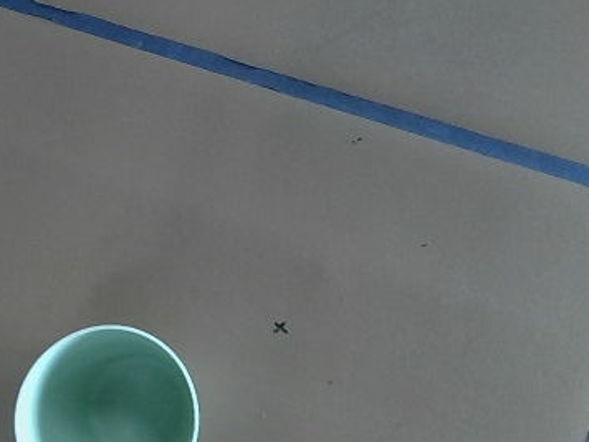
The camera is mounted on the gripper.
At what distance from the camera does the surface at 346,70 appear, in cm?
41.6

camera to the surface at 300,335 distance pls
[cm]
39.0

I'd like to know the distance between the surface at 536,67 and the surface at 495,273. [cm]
11.0

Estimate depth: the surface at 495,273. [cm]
39.9

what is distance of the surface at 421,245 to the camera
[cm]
40.0

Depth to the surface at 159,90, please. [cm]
41.2

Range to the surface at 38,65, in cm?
41.3

